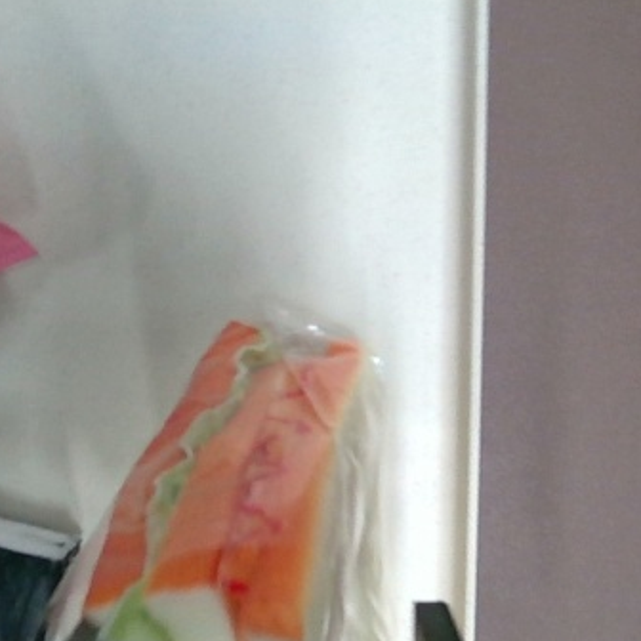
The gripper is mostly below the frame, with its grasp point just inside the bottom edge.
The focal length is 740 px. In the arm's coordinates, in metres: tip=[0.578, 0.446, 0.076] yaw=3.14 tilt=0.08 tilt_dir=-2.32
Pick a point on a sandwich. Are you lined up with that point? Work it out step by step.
Sandwich: pixel (247, 544)
Spot straight below the gripper: (275, 627)
Gap right in the picture ≈ -0.004 m
Gap up in the picture ≈ 0.024 m
Picture right, in the arm's axes = (cos(yaw), sin(yaw)) = (cos(3.14), sin(3.14)) = (-1.000, 0.002)
Picture up, in the arm's axes = (-sin(yaw), cos(yaw)) = (-0.002, -1.000)
Move = gap right × picture right + gap up × picture up = -0.004 × (-1.000, 0.002) + 0.024 × (-0.002, -1.000) = (0.004, -0.024) m
Target = tip + move = (0.578, 0.446) + (0.004, -0.024) = (0.582, 0.422) m
Length of the move = √(0.004² + (-0.024)²) = 0.024 m
Lined up (within 0.02 m)? 0.024 ≥ 0.02, so no
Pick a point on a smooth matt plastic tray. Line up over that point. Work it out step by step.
Smooth matt plastic tray: pixel (435, 145)
Spot straight below the gripper: (275, 627)
Gap right in the picture ≈ 0.051 m
Gap up in the picture ≈ 0.117 m
Picture right, in the arm's axes = (cos(yaw), sin(yaw)) = (cos(3.14), sin(3.14)) = (-1.000, 0.002)
Picture up, in the arm's axes = (-sin(yaw), cos(yaw)) = (-0.002, -1.000)
Move = gap right × picture right + gap up × picture up = 0.051 × (-1.000, 0.002) + 0.117 × (-0.002, -1.000) = (-0.051, -0.117) m
Target = tip + move = (0.578, 0.446) + (-0.051, -0.117) = (0.527, 0.329) m
Length of the move = √((-0.051)² + (-0.117)²) = 0.128 m
Already lined up (within 0.02 m)? 0.128 ≥ 0.02, so no
